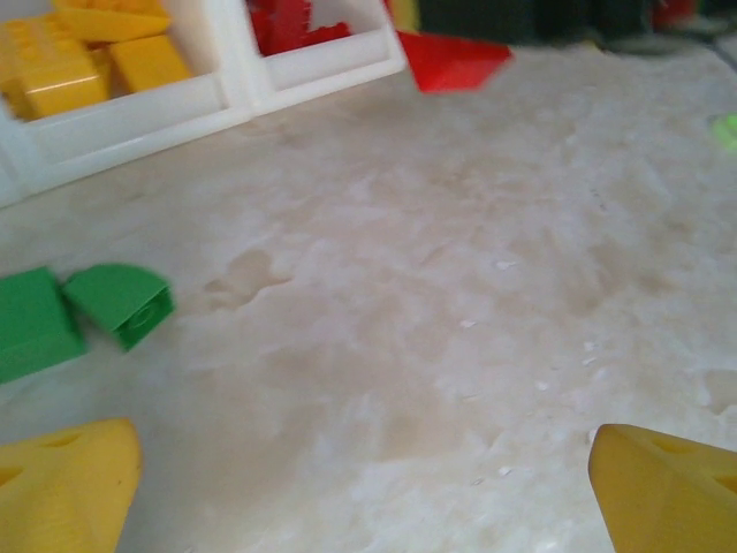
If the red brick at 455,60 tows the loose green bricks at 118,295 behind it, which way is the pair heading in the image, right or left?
right
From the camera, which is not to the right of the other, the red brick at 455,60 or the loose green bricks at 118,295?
the loose green bricks
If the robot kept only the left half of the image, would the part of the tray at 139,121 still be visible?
yes
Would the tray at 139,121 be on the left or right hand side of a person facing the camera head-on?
right
